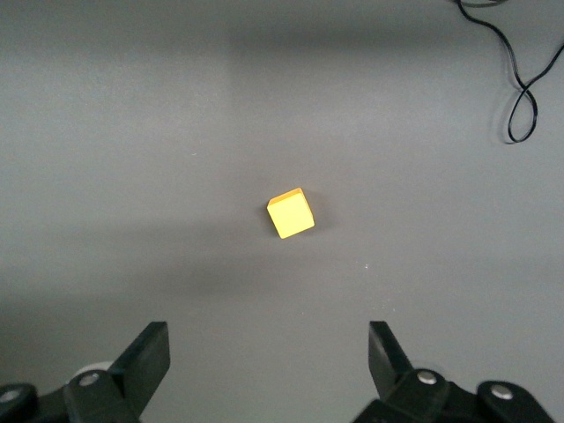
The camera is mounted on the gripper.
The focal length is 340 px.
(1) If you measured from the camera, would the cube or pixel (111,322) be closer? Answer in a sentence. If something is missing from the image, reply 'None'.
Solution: I'd say the cube.
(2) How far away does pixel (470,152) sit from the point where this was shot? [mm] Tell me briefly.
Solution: Around 487 millimeters.
